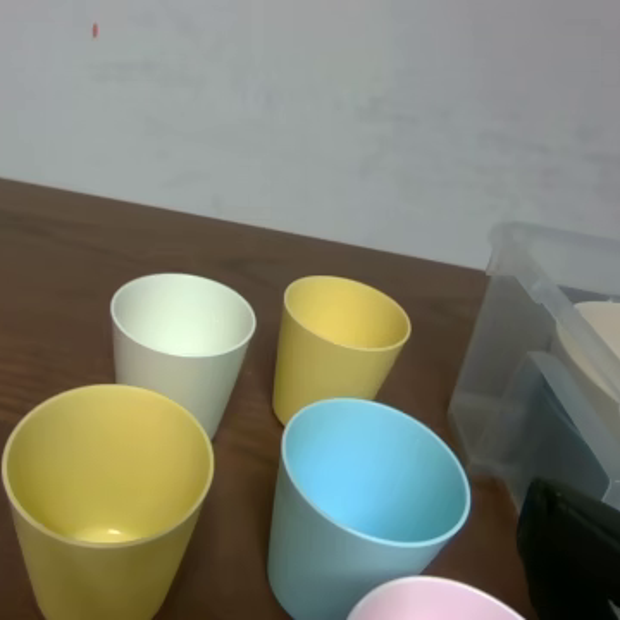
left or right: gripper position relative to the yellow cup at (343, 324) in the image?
left
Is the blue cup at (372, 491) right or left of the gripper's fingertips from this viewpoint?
right
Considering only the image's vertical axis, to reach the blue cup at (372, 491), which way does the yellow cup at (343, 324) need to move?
down
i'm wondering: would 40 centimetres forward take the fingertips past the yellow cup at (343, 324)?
yes
